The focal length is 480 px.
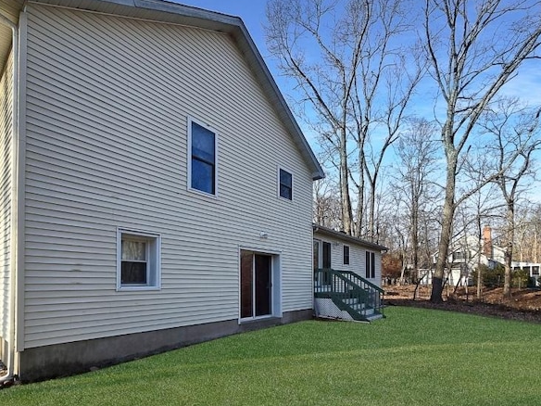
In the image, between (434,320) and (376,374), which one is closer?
(376,374)

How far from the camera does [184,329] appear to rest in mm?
8887

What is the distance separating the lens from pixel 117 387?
5.80 meters

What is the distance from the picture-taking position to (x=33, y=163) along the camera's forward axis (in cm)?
628

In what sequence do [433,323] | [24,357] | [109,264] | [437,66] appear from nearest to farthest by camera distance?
[24,357]
[109,264]
[433,323]
[437,66]

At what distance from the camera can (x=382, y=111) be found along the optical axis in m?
32.1

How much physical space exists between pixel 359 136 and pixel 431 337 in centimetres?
2206

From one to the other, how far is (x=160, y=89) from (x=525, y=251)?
2283 inches

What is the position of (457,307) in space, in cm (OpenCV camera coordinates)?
(758, 424, 1954)

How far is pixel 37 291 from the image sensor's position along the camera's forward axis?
6.12 metres

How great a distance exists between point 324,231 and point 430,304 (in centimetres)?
679

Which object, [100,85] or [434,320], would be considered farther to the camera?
[434,320]

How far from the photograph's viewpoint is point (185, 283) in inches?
353

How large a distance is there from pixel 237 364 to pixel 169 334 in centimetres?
179

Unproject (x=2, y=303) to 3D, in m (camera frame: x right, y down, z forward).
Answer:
(-3.98, 1.49, 6.99)

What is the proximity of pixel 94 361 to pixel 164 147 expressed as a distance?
3.82 m

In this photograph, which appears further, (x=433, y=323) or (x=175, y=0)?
(x=433, y=323)

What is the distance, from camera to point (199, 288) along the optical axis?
371 inches

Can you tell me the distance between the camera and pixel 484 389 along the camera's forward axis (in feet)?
20.0

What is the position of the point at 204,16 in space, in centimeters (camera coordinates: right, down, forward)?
(-133, -375, 960)

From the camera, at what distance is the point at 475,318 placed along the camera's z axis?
1555cm

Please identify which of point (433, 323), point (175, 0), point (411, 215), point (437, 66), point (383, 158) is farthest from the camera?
point (411, 215)

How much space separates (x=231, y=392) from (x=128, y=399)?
1188mm
